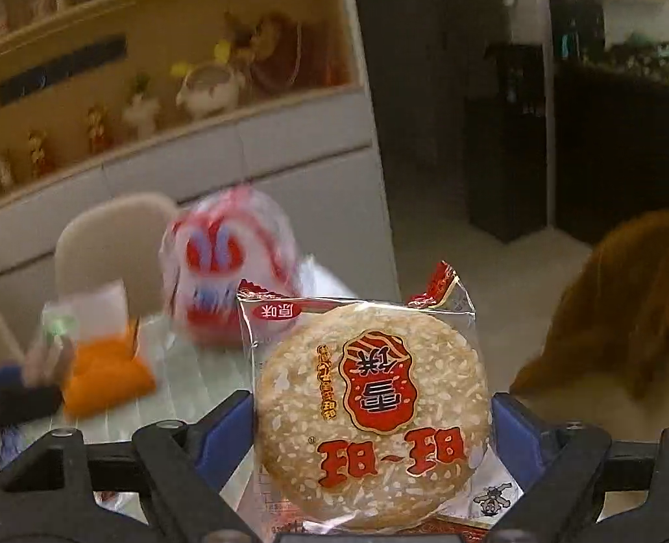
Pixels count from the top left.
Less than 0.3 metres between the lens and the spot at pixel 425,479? Yep
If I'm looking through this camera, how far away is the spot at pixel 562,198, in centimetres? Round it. 229 centimetres
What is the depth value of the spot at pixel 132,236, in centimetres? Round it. 115 centimetres
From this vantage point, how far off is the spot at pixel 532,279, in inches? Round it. 82 inches
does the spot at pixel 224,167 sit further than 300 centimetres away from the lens Nope
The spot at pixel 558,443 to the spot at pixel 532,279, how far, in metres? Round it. 2.17 metres
